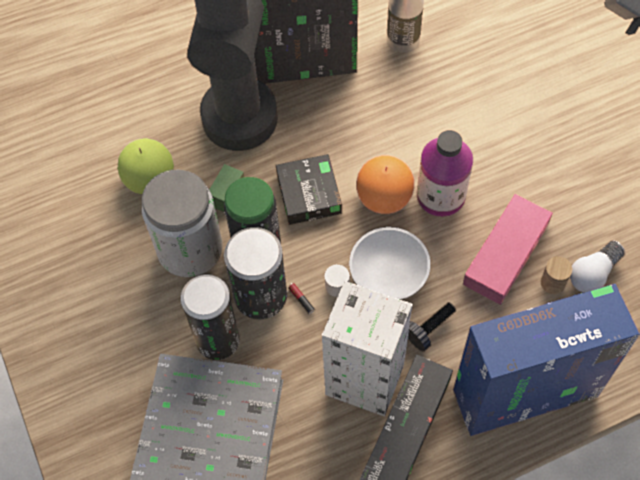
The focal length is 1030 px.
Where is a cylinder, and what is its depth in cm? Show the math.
Location: (556, 275)
Edges: (549, 292), (563, 257)
Size in the image = sqrt((563 - 549)^2 + (292 - 257)^2) = 38 px
Actual size: about 4.7 cm
Depth = focal length * actual size / size in the image = 1030 * 4.7 / 38 = 127.4 cm
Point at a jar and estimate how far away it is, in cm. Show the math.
Location: (182, 223)
Edges: (149, 234), (215, 212)
Size in the image = sqrt((215 - 149)^2 + (234 - 212)^2) = 70 px
Actual size: about 8.2 cm
Depth = focal length * actual size / size in the image = 1030 * 8.2 / 70 = 120.7 cm
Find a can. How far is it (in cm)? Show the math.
Location: (210, 317)
Edges: (188, 323), (233, 312)
Size in the image = sqrt((233 - 188)^2 + (323 - 312)^2) = 46 px
Actual size: about 5.1 cm
Depth = focal length * actual size / size in the image = 1030 * 5.1 / 46 = 114.2 cm
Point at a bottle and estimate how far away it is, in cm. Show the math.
Location: (444, 174)
Edges: (419, 169), (469, 177)
Size in the image = sqrt((469 - 419)^2 + (177 - 169)^2) = 51 px
Actual size: about 6.0 cm
Depth = focal length * actual size / size in the image = 1030 * 6.0 / 51 = 121.2 cm
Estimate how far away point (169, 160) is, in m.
1.31
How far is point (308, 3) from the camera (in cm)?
128.3
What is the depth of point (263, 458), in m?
1.15
